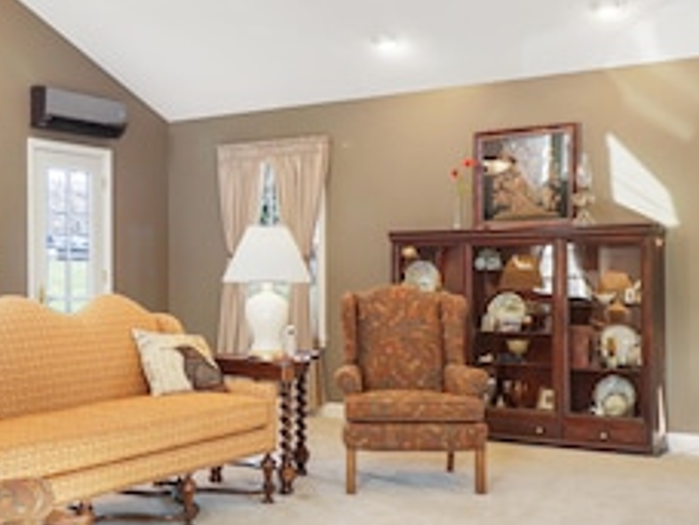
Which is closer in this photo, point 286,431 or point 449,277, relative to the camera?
point 286,431

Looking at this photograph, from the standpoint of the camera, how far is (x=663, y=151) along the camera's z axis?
6.50 metres

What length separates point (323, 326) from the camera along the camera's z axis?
768 centimetres

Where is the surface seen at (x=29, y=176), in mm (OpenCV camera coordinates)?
(-2362, -620, 7008)

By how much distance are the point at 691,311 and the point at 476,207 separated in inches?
61.1

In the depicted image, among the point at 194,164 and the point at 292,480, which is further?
the point at 194,164

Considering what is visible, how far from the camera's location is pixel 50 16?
7.17 meters

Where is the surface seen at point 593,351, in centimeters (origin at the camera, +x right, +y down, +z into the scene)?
(153, 59, 634)

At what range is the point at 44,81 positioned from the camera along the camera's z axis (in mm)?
7164

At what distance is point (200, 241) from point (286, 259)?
10.4ft

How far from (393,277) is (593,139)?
1.57 m

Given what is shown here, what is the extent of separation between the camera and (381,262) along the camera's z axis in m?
7.44

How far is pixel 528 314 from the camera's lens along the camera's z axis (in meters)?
6.51

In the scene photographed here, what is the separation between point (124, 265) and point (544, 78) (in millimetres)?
3514

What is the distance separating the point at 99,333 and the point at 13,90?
304 cm

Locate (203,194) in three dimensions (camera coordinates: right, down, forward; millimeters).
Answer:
(-1253, -550, 8208)

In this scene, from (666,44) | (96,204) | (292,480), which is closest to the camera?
(292,480)

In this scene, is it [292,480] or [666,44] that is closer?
[292,480]

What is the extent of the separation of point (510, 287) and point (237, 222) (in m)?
2.45

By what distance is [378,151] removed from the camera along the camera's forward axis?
24.6ft

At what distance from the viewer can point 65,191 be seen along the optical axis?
7.39m

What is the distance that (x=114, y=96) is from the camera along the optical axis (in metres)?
7.90

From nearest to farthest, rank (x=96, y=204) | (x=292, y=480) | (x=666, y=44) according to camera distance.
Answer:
(x=292, y=480) → (x=666, y=44) → (x=96, y=204)
